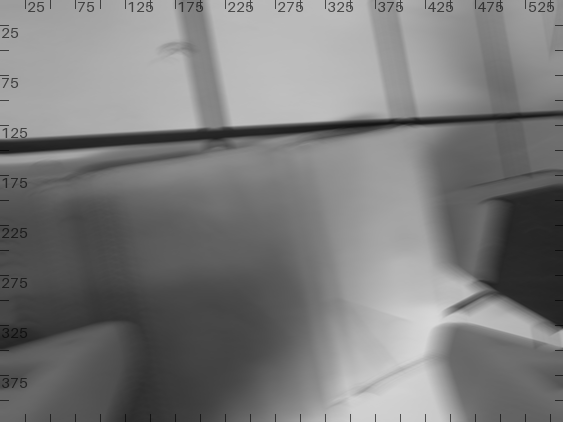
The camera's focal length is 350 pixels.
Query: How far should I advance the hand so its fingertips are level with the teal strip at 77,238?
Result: 1.0 cm
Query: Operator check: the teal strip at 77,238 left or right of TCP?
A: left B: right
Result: A
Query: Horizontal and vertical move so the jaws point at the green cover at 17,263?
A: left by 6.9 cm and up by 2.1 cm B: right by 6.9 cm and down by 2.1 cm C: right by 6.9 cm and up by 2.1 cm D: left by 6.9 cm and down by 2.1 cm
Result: A
